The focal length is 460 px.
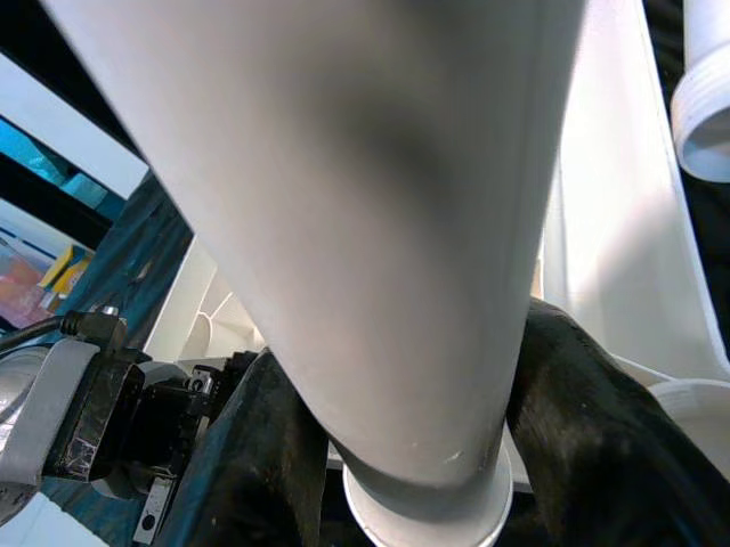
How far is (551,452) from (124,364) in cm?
16.8

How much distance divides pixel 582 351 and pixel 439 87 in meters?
0.043

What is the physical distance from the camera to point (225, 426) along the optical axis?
0.201 feet

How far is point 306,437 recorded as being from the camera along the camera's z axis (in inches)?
2.51

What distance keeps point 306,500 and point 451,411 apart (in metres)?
0.023

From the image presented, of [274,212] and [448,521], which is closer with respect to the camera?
[274,212]

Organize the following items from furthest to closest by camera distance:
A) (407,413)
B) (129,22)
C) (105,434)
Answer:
(105,434) > (407,413) > (129,22)

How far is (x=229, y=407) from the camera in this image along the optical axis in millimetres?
65

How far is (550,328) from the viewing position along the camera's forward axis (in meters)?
0.069

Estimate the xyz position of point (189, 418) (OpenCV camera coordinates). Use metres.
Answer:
(-0.074, 0.063, 0.191)

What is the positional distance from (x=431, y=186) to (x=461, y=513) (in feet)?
0.205

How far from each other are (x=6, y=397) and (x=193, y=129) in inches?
6.88

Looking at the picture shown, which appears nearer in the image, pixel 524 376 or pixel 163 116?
pixel 163 116

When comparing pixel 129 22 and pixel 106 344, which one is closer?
pixel 129 22

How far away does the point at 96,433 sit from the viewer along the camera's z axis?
0.165 metres

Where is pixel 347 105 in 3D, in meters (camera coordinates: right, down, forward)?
(-0.002, -0.016, 0.044)

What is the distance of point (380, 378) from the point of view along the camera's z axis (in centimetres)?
5.7

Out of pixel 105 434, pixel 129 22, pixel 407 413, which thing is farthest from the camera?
pixel 105 434

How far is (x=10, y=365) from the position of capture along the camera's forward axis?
177mm

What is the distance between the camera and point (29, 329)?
0.201 m

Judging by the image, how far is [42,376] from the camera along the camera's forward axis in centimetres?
16.8

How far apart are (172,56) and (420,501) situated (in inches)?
2.80

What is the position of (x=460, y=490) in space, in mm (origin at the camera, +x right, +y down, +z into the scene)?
(15, 36, 74)
